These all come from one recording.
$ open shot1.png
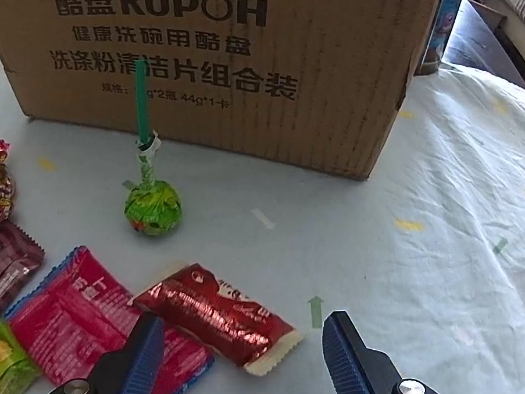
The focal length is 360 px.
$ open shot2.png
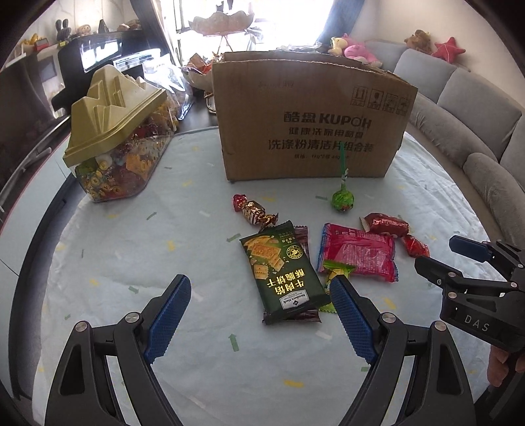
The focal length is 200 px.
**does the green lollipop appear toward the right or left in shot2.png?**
Right

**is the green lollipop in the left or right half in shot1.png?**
Left

